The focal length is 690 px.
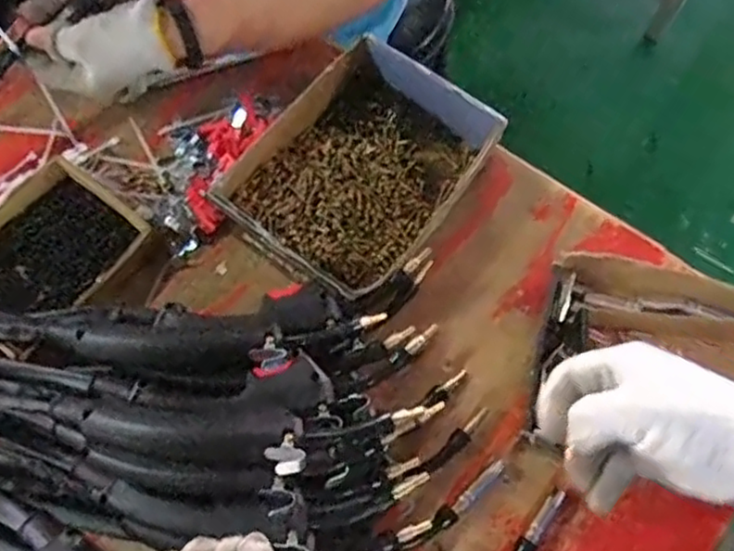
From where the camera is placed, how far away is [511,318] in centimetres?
69.2

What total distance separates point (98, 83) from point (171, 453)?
15.12 inches

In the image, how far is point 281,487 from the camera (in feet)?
1.714

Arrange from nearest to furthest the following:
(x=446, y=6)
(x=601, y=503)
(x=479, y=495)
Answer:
(x=601, y=503), (x=479, y=495), (x=446, y=6)

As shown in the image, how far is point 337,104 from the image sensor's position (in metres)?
0.757

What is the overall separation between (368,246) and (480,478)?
0.804 feet

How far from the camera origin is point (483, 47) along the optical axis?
213.0 cm

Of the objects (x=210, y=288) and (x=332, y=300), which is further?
(x=210, y=288)

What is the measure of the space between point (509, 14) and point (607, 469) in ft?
5.865

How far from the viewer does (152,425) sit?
515 millimetres

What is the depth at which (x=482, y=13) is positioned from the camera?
201.9 centimetres

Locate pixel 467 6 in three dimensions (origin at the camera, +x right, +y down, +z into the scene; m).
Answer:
(0.294, -0.787, 2.025)

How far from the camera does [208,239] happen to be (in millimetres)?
707

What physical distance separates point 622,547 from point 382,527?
0.702ft

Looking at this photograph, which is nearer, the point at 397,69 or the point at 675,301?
the point at 675,301

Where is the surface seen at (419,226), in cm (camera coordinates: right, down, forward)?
(5.4, -5.0, 71.3)

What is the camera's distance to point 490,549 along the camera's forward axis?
60.7cm

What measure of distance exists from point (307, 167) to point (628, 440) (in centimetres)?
43.9

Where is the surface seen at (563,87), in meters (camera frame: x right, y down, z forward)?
(0.588, -0.560, 2.068)

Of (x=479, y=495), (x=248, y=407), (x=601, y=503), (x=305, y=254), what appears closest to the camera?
(x=601, y=503)

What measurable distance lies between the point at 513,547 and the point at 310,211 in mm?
370

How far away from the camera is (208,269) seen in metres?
0.696

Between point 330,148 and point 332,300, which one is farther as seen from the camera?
point 330,148
